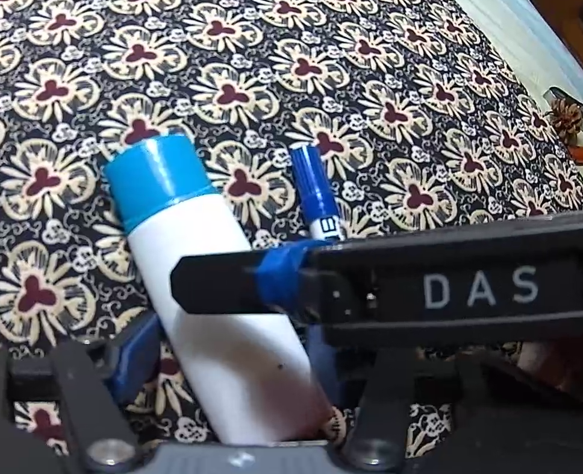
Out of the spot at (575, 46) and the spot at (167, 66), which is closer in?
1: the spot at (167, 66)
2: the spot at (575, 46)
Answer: 1: the spot at (167, 66)
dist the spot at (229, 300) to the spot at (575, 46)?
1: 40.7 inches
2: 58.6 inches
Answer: 2: 58.6 inches
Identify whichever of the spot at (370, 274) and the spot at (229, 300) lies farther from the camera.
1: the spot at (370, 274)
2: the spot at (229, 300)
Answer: 2: the spot at (229, 300)
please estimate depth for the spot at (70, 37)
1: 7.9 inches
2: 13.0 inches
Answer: 1: 7.9 inches
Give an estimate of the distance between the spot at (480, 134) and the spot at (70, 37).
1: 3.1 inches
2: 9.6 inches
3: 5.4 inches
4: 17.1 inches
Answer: 2: 9.6 inches
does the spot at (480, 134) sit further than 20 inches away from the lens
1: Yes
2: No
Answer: 2: No
